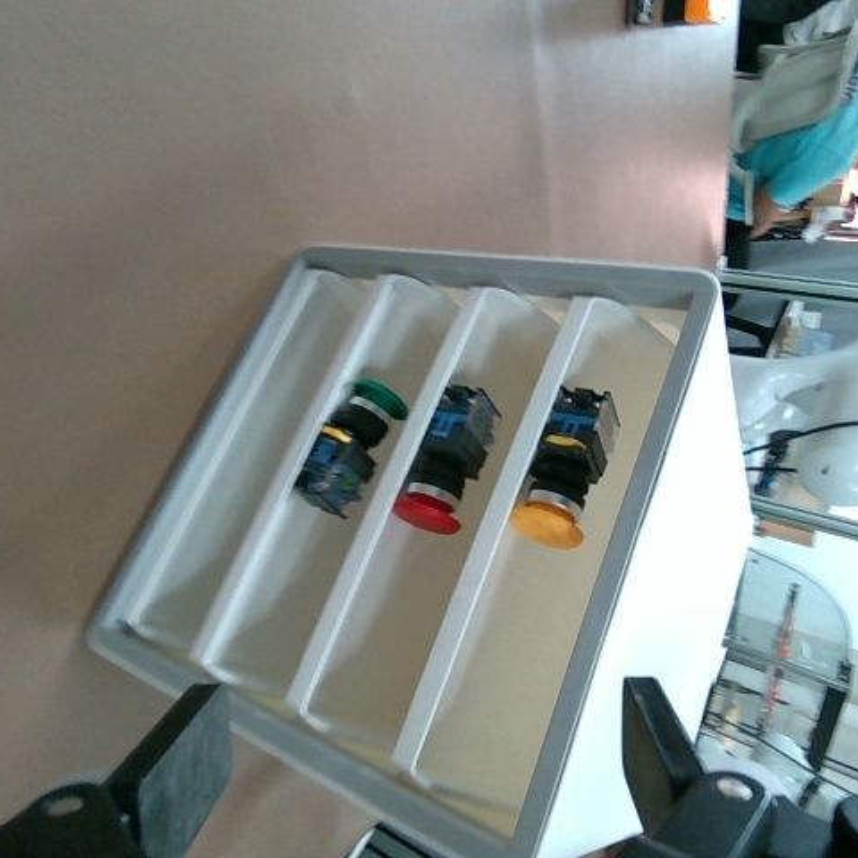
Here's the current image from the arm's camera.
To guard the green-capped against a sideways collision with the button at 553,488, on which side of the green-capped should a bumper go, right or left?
right
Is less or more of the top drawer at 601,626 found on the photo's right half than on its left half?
more
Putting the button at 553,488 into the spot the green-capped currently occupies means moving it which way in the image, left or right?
left
